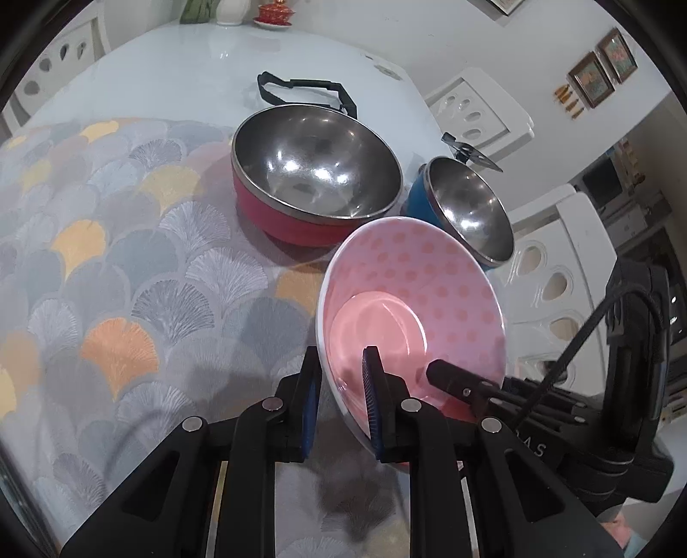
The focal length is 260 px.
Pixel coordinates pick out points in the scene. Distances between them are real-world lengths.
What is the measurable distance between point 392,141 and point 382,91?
212mm

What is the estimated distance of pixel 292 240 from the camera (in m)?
0.17

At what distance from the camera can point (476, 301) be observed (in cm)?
17.3

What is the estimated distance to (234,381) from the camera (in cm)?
14.0

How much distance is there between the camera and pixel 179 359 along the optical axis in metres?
0.13

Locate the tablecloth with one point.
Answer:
(107, 257)

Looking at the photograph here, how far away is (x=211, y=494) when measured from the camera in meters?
0.05

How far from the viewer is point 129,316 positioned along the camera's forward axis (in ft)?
0.41

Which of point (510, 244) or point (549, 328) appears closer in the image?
point (510, 244)

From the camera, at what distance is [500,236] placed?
0.756ft

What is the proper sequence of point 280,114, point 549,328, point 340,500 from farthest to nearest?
point 549,328, point 280,114, point 340,500

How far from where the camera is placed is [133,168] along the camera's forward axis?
15.6cm

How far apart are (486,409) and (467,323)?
78 mm

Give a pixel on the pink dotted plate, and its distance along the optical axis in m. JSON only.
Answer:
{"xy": [411, 300], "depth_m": 0.200}

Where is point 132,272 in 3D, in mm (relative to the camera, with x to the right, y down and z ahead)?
(-138, -9, 134)

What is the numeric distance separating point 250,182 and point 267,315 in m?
0.08

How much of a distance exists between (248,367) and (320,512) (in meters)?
0.11

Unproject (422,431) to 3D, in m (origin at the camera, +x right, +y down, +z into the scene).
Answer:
(0.024, 0.042, 0.066)

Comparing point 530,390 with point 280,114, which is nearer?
point 530,390
